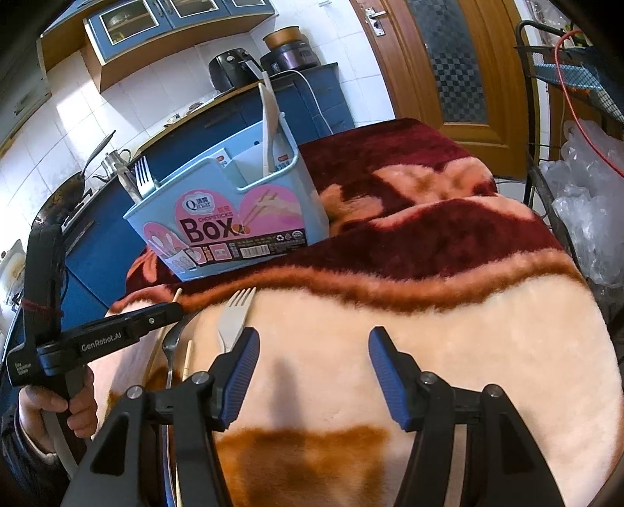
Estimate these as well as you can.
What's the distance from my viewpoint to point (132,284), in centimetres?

Roughly 33.8 centimetres

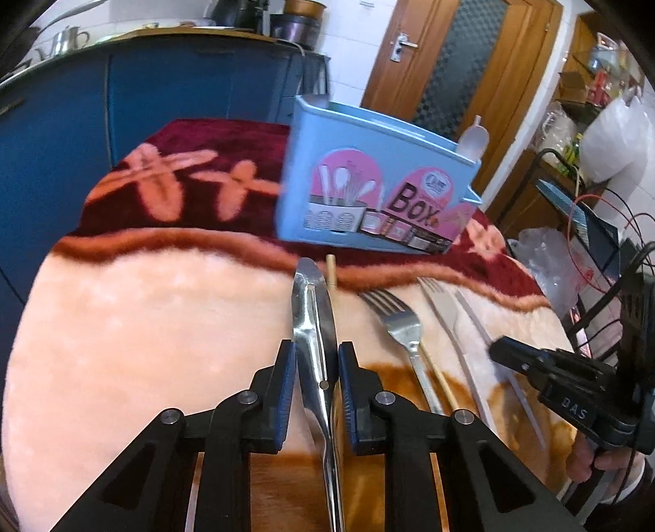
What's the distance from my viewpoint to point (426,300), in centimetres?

Roughly 19.7 centimetres

